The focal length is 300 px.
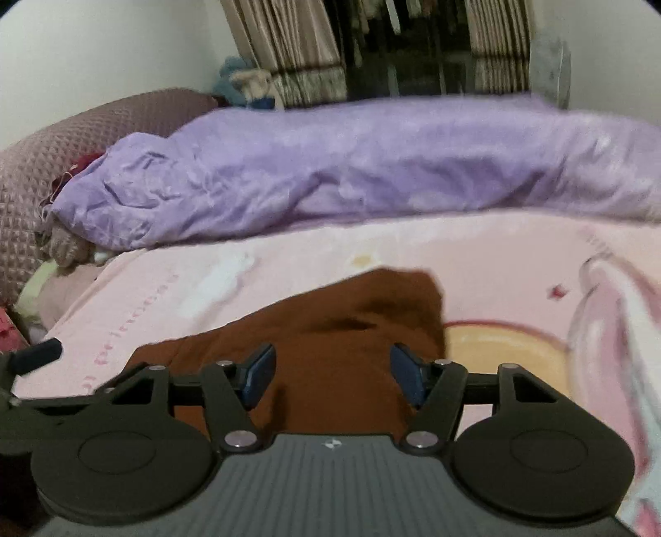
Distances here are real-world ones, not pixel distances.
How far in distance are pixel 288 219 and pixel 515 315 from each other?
1.317 feet

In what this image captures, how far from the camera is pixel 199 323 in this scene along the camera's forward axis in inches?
14.43

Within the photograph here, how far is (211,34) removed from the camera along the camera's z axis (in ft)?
6.043

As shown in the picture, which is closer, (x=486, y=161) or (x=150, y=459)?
(x=150, y=459)

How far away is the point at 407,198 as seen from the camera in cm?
48.8

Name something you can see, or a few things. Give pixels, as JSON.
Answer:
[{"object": "garment", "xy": [351, 330]}]

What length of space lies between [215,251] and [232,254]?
0.159ft

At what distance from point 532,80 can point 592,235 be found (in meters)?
2.186

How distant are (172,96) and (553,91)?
2.634 m

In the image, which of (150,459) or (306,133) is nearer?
(150,459)

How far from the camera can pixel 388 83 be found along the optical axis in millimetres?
2448

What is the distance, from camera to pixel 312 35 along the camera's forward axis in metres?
1.754

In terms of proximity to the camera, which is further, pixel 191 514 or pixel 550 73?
pixel 550 73

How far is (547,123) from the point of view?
53.2 cm

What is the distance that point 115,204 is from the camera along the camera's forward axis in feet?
2.248

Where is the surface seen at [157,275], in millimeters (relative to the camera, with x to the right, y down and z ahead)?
(-325, -1, 497)

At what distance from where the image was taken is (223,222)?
54.6 centimetres

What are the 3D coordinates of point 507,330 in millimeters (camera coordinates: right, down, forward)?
(170, 54, 262)
